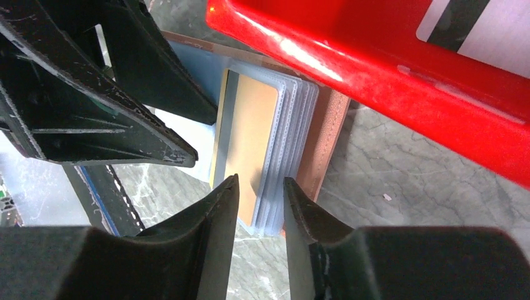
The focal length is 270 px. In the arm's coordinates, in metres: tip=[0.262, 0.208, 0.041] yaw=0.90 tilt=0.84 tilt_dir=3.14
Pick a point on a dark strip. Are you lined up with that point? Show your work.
Dark strip: at (455, 30)
Spot straight below the gripper: (260, 182)
Gap right in the image ≈ 0.080 m
Gap up in the image ≈ 0.075 m
Image right, in the arm's axes = (cos(yaw), sin(yaw)) = (cos(0.90), sin(0.90)) = (0.622, 0.783)
Image up, in the arm's axes = (-sin(yaw), cos(yaw)) = (-0.783, 0.622)
Move = gap right × image right + gap up × image up = 0.080 × (0.622, 0.783) + 0.075 × (-0.783, 0.622) = (-0.009, 0.109) m
Goal = tip + move = (0.262, 0.208) + (-0.009, 0.109) = (0.253, 0.317) m
Distance to move = √((-0.009)² + 0.109²) = 0.109 m
Lined up (within 0.02 m)? 0.109 ≥ 0.02, so no
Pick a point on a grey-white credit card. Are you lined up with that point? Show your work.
Grey-white credit card: at (479, 28)
Spot straight below the gripper: (260, 182)
Gap right in the image ≈ 0.087 m
Gap up in the image ≈ 0.075 m
Image right, in the arm's axes = (cos(yaw), sin(yaw)) = (cos(0.90), sin(0.90)) = (0.622, 0.783)
Image up, in the arm's axes = (-sin(yaw), cos(yaw)) = (-0.783, 0.622)
Move = gap right × image right + gap up × image up = 0.087 × (0.622, 0.783) + 0.075 × (-0.783, 0.622) = (-0.005, 0.115) m
Goal = tip + move = (0.262, 0.208) + (-0.005, 0.115) = (0.257, 0.323) m
Distance to move = √((-0.005)² + 0.115²) = 0.115 m
Lined up (within 0.02 m)? 0.115 ≥ 0.02, so no
